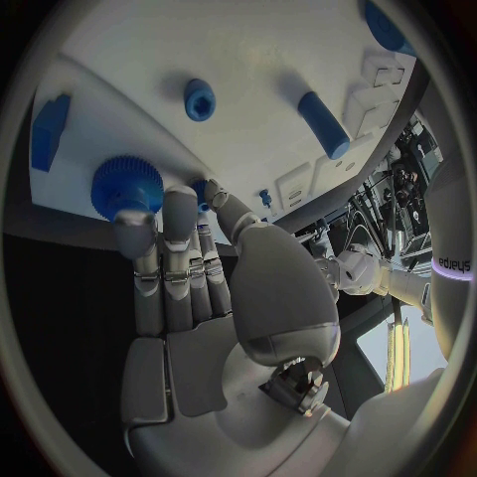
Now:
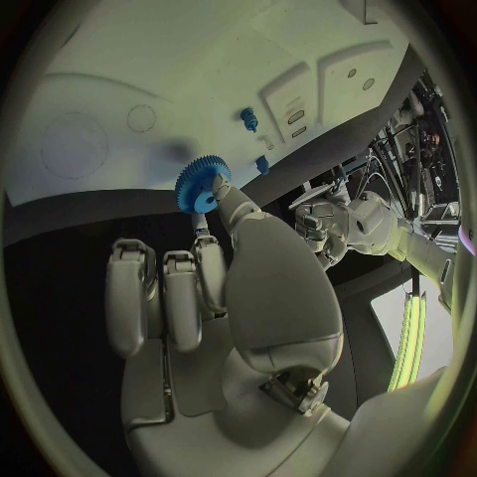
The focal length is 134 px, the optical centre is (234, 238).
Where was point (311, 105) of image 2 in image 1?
[307, 186]
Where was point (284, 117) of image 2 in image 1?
[287, 195]
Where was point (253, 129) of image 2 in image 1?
[268, 205]
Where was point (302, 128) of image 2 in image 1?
[298, 200]
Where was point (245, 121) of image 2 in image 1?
[263, 199]
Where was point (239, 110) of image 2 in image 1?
[259, 190]
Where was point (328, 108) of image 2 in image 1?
[318, 186]
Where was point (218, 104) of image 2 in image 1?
[248, 186]
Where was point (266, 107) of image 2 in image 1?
[277, 189]
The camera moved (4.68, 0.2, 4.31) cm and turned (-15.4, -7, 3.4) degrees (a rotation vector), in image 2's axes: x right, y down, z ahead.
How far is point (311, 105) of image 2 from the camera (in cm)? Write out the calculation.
Same point in image 1: (307, 186)
Lens distortion: too large to triangulate
Estimated depth ≈ 11.8 cm
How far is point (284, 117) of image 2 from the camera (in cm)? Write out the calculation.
Same point in image 1: (287, 195)
Lens distortion: too large to triangulate
Estimated depth ≈ 12.9 cm
